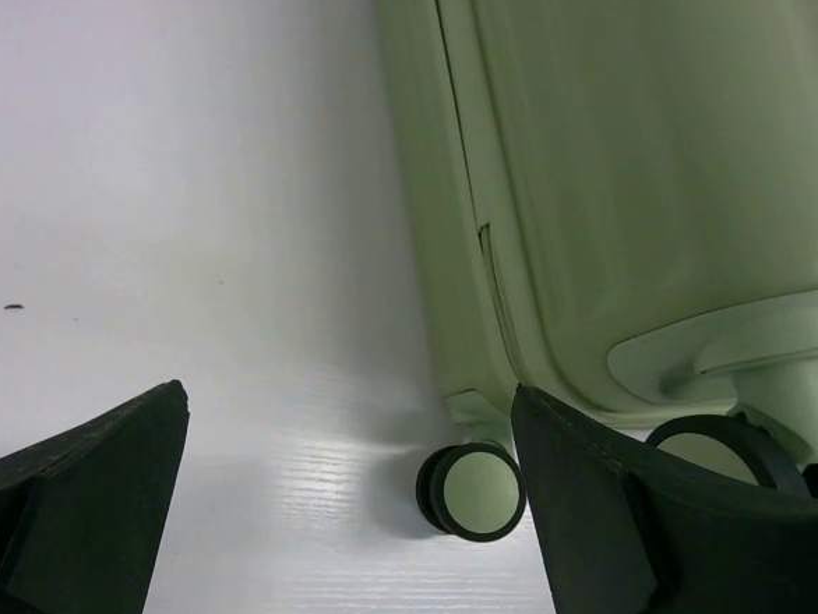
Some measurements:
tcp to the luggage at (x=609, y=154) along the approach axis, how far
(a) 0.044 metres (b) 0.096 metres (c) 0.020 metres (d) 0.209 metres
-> b
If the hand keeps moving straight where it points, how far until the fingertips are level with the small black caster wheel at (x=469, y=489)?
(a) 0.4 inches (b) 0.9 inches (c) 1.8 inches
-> c
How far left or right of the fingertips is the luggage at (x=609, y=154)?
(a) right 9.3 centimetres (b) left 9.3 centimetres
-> a
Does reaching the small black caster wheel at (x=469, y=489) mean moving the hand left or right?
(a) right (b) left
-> a
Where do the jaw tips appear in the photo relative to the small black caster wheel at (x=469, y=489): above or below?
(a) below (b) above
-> b
